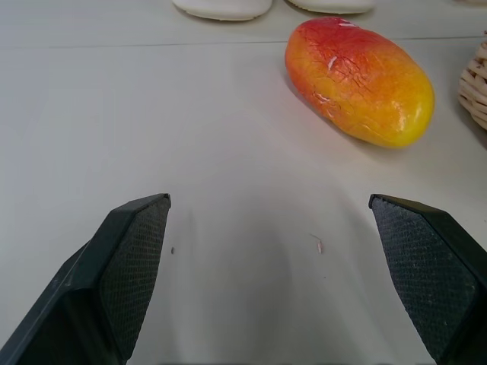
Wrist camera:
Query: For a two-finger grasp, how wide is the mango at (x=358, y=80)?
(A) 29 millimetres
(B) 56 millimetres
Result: B
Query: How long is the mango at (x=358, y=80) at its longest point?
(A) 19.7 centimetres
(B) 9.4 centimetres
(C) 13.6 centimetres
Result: B
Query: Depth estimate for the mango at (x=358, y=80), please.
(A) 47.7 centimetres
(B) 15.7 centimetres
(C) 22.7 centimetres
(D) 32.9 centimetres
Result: B
